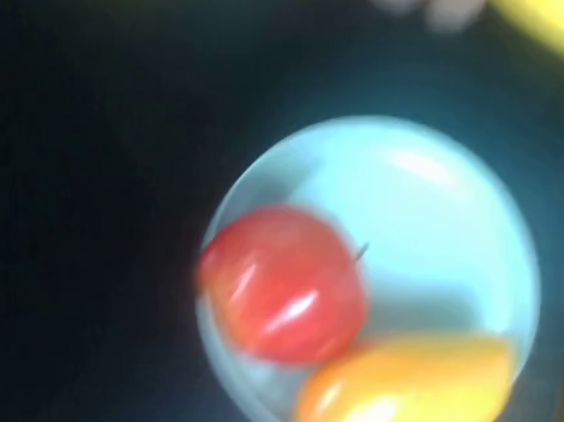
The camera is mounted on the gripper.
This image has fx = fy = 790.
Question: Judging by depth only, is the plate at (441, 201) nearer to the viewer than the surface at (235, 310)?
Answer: No.

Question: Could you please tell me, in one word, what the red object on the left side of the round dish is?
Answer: Apple

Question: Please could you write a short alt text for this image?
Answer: A red apple and a yellow-orange fruit-like object in a pale round dish against a dark background.

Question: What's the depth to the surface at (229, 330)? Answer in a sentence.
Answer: Judging by eye, the surface at (229, 330) is 368 millimeters from the camera.

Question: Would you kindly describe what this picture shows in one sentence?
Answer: A blurry view from above shows a shiny red apple and a yellow-orange object, which looks like a mango, in a pale blue-white round dish on a dark surface.

